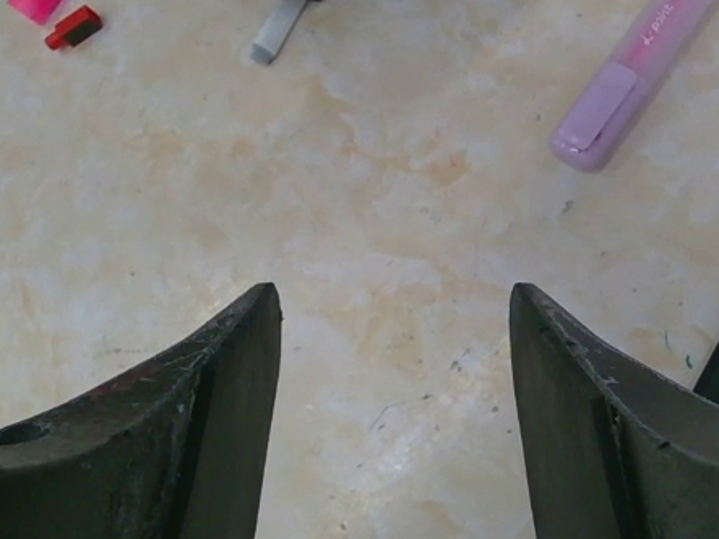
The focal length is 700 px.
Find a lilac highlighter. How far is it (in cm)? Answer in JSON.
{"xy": [643, 54], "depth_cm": 29.9}
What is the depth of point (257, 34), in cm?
38.5
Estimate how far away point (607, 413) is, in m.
0.083
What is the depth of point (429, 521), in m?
0.281
